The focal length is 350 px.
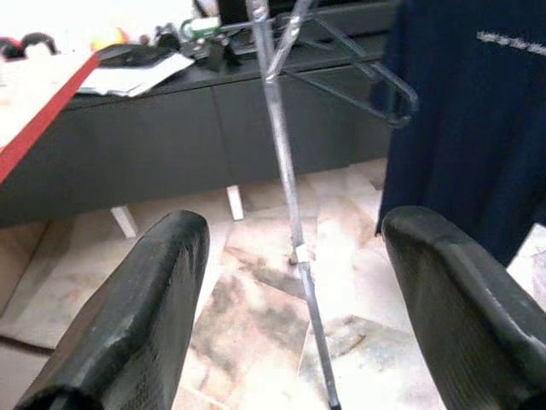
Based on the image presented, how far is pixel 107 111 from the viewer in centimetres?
88.8

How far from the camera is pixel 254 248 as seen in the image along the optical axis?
3.934 feet

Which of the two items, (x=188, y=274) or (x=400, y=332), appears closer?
(x=188, y=274)

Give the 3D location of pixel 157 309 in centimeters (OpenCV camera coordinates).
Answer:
(-2.1, 1.8, 6.1)

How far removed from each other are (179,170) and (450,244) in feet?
3.370

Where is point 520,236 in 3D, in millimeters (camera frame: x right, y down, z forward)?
(446, 58, 640)

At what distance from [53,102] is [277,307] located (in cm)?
77.4

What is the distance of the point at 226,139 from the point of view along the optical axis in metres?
1.004

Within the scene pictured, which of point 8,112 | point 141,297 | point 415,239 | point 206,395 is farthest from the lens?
point 206,395

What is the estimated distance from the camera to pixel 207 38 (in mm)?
1130

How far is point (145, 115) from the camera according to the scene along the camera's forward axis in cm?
91.5

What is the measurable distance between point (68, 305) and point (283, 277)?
67.4cm

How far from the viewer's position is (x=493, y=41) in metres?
0.543

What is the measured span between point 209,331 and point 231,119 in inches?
23.45

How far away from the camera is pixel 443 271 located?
0.233 feet

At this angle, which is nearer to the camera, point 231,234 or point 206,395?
point 206,395

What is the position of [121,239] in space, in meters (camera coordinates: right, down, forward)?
(-0.575, 0.128, 1.282)

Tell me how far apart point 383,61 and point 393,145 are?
175 mm

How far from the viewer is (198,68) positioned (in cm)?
96.0

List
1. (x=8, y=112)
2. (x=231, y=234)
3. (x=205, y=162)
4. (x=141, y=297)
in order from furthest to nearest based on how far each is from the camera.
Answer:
(x=231, y=234) > (x=205, y=162) > (x=8, y=112) > (x=141, y=297)

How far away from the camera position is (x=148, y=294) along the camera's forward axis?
0.062 metres

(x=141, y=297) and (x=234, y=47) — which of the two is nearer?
(x=141, y=297)

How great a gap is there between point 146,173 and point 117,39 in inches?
17.17
